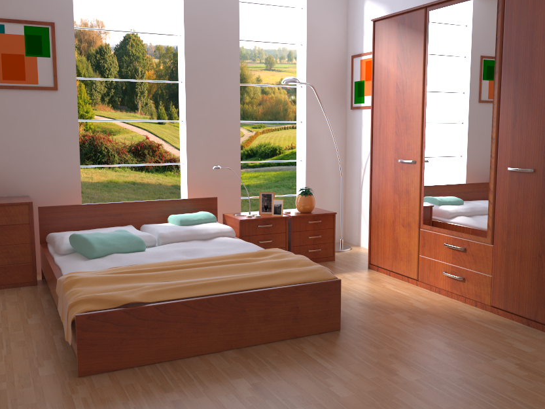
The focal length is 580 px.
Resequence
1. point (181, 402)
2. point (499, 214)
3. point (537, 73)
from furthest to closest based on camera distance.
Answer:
point (499, 214) > point (537, 73) > point (181, 402)

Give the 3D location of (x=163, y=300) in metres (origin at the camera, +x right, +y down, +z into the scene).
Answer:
(-0.54, 0.47, 2.86)

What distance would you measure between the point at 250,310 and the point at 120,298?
67 cm

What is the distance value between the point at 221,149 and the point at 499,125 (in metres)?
2.53

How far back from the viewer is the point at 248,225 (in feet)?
15.3

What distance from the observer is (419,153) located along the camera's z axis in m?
4.12

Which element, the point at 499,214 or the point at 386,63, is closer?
the point at 499,214

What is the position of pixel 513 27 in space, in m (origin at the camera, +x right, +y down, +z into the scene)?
(1.39, -1.02, 3.33)

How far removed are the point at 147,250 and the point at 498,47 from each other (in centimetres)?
260

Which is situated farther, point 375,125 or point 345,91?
point 345,91

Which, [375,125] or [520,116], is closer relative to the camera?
[520,116]

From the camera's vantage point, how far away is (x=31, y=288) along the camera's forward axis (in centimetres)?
421

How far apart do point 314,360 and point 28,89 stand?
3.10m

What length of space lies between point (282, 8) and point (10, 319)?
5.12 meters

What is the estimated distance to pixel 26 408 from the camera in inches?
94.3

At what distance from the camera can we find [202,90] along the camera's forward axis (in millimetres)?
5086

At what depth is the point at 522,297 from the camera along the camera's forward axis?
338cm

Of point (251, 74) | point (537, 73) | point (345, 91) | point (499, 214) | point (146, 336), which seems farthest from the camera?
point (251, 74)

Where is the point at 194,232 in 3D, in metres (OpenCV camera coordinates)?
(-0.58, 0.21, 4.35)

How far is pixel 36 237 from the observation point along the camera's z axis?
463 centimetres

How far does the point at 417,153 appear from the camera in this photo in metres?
4.14

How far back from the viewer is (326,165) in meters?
5.72

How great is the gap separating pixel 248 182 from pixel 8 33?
3.61 m
